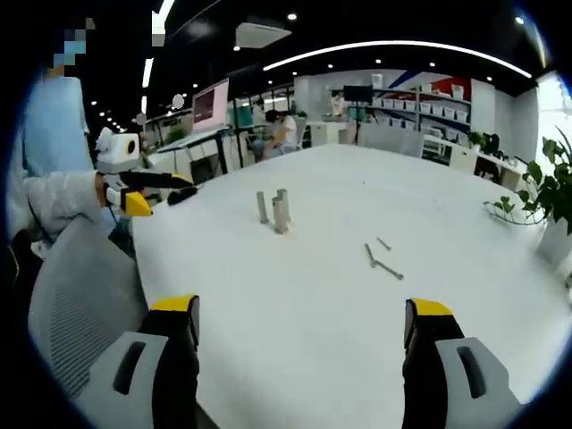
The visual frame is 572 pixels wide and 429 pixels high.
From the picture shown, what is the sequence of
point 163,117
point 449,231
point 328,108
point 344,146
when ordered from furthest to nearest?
point 328,108
point 163,117
point 344,146
point 449,231

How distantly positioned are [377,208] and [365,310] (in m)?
0.264

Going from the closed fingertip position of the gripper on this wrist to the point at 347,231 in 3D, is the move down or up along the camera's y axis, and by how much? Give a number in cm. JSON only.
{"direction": "up", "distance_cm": 3.8}

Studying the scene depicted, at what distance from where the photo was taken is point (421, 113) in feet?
11.657

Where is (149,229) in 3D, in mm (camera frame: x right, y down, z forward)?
(-372, 29, 379)

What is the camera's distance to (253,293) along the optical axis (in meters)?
0.227

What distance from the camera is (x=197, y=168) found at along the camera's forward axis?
92.15 inches

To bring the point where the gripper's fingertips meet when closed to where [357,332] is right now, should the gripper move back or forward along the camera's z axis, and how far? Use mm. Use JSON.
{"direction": "forward", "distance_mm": 44}

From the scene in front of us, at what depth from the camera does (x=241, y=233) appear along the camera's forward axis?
34.6 centimetres

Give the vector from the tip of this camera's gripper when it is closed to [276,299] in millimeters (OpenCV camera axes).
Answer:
(-27, 40, 93)

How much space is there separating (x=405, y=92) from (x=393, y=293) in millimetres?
5674

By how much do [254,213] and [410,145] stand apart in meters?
0.985

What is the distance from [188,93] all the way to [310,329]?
236.84 inches

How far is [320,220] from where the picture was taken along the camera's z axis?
0.372 meters

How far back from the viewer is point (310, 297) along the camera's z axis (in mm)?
219

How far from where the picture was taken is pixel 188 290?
0.745 ft

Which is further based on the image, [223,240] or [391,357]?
[223,240]

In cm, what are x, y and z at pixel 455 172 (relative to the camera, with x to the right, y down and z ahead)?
(79.2, -22.8, 66.9)

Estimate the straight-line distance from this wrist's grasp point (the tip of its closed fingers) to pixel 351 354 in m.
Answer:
0.095

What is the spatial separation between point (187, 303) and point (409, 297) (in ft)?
0.795

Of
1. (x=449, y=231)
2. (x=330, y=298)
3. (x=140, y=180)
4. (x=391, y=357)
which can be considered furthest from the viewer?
(x=449, y=231)

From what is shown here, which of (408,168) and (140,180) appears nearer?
(140,180)

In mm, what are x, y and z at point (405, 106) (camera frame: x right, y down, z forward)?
(2967, -3006, 3836)

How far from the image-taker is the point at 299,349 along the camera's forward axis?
0.523 feet

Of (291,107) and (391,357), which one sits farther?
(291,107)

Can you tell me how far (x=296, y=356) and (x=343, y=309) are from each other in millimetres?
78

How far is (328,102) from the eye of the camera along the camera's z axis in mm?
4992
